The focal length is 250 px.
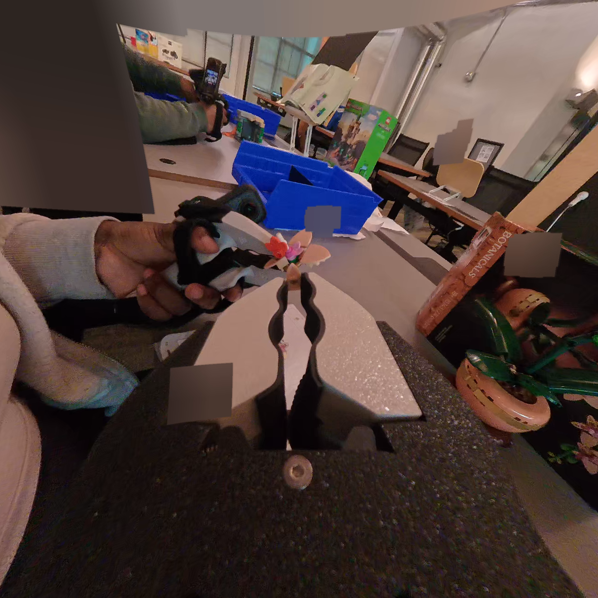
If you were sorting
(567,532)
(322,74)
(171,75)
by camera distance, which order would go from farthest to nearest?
1. (322,74)
2. (171,75)
3. (567,532)

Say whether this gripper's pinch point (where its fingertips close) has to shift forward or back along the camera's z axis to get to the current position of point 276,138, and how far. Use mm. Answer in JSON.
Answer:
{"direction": "forward", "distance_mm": 1304}

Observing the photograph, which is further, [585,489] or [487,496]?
[585,489]

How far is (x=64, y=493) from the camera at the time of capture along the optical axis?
185 millimetres

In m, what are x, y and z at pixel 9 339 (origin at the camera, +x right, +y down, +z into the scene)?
(-0.177, 0.025, 0.153)

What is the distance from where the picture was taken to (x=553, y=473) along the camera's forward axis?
27.7 cm

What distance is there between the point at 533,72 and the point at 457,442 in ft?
19.023

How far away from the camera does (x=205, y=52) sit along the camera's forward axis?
4868mm

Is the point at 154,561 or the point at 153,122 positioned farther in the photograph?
the point at 153,122

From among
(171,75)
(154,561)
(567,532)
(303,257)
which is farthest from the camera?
(171,75)

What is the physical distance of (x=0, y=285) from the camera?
0.503ft

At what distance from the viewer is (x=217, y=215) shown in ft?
0.631

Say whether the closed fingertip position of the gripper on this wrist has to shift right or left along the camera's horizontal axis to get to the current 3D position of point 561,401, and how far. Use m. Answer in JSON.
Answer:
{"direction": "right", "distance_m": 0.285}

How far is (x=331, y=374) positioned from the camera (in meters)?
0.074

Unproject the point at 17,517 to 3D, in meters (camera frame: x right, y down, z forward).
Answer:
(-0.164, 0.127, 0.146)

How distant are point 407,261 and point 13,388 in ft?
2.252

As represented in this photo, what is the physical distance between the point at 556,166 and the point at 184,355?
0.549 meters

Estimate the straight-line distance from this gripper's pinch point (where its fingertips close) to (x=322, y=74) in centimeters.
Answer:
116.3

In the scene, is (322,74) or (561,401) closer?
(561,401)

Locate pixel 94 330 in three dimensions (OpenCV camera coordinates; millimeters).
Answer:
(-214, 33, 262)

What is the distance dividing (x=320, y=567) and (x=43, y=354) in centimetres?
24.3

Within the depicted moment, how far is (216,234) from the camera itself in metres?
0.200

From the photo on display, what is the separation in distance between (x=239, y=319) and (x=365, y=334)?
47 mm

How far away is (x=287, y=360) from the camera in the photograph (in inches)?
11.04

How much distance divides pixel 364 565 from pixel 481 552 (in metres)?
0.019

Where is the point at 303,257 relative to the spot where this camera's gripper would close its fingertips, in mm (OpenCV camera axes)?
(4, -16, 20)

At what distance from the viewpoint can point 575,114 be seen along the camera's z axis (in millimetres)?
3768
